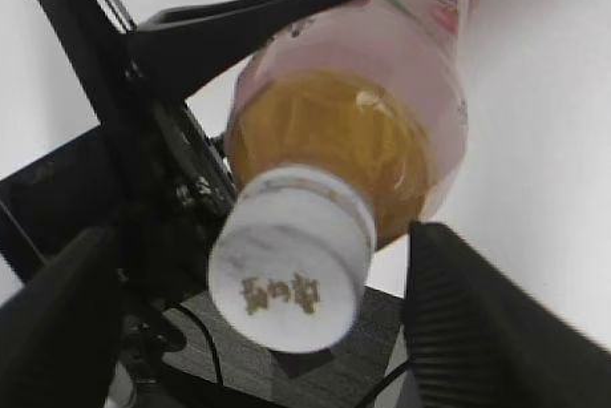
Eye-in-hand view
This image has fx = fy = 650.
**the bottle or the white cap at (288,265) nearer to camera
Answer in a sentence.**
The bottle and the white cap at (288,265) differ in depth, and the closer of them is the white cap.

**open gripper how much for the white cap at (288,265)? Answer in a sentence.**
To grasp the white cap at (288,265), the gripper must open about 27 mm.

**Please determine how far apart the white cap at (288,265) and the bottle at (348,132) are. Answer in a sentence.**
The distance from the white cap at (288,265) to the bottle at (348,132) is 35 mm.

